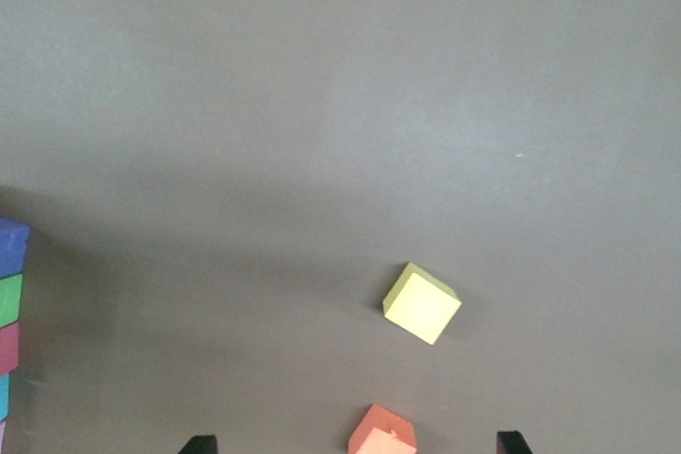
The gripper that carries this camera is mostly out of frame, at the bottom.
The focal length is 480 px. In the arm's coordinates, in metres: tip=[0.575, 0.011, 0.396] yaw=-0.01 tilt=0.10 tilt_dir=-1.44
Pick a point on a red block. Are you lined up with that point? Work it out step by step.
Red block: at (383, 444)
Where the gripper would land: (372, 242)
Offset right in the picture ≈ 0.009 m
Offset up in the picture ≈ -0.230 m
Picture right, in the arm's axes = (cos(yaw), sin(yaw)) = (cos(-0.01), sin(-0.01)) = (1.000, -0.010)
Picture up, in the arm's axes = (-sin(yaw), cos(yaw)) = (0.010, 1.000)
Move = offset right * picture right + offset up * picture up = 0.009 * (1.000, -0.010) + (-0.230) * (0.010, 1.000) = (0.007, -0.230) m
Goal = tip + move = (0.575, 0.011) + (0.007, -0.230) = (0.582, -0.219) m
Length of the move = sqrt(0.007^2 + (-0.230)^2) = 0.230 m
Lined up (within 0.02 m)? 0.230 >= 0.02, so no
